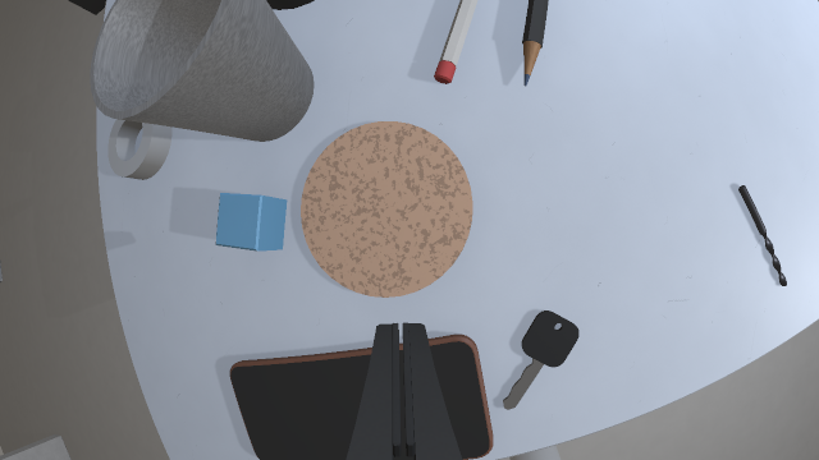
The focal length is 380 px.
<question>How far is the pencil at (454,41) laterally from where the fingertips are?
[A] left: 3.0 cm [B] right: 3.0 cm</question>
<answer>B</answer>
<question>Please estimate the fingertips' distance from the key.
[A] 10.6 cm [B] 5.4 cm</question>
<answer>A</answer>
<question>my fingertips and the roll of tape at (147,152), less than 11 cm apart?
[A] Yes [B] No</question>
<answer>B</answer>
<question>What's nearer the fingertips, the cup or the surface at (765,230)?
[A] the surface at (765,230) [B] the cup</question>
<answer>B</answer>
<question>How far is the phone from the tool's pointing line, up or down, in the wrist camera image?
[A] down: 9.5 cm [B] up: 9.5 cm</question>
<answer>A</answer>
<question>Seen from my wrist camera, is the pencil at (454,41) above or below my line, and how far?
[A] up: 7.4 cm [B] down: 7.4 cm</question>
<answer>A</answer>
